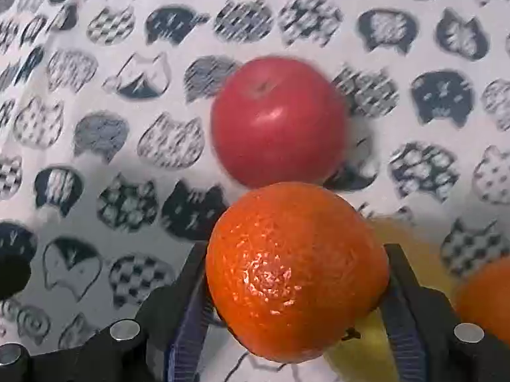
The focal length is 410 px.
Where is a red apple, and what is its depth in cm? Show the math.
Pixel: (277, 120)
Endpoints: (210, 122), (345, 122)
Span in pixels = 345 - 210 = 135 px
Real span ≈ 6.5 cm
Depth = focal length · real span / span in pixels = 410 · 6.5 / 135 = 19.7 cm
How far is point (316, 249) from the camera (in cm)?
8.7
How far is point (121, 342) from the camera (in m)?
0.071
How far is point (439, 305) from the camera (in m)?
0.087
